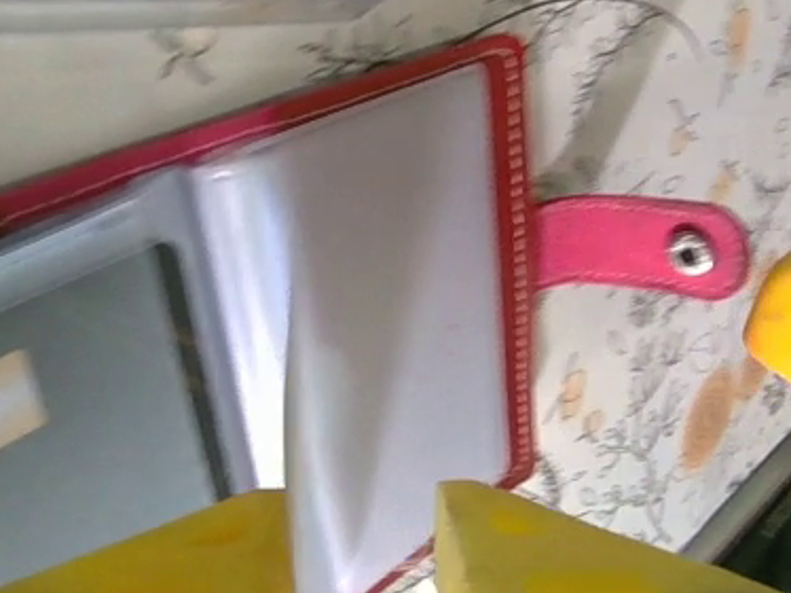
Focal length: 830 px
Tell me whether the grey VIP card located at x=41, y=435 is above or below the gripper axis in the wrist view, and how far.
You need 5 mm up.
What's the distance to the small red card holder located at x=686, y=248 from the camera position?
About 171 mm from the camera.
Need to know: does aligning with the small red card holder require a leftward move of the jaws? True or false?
False
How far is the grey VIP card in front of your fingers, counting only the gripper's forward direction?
Something like 9 mm.
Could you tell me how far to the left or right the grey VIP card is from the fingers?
Approximately 39 mm to the left.
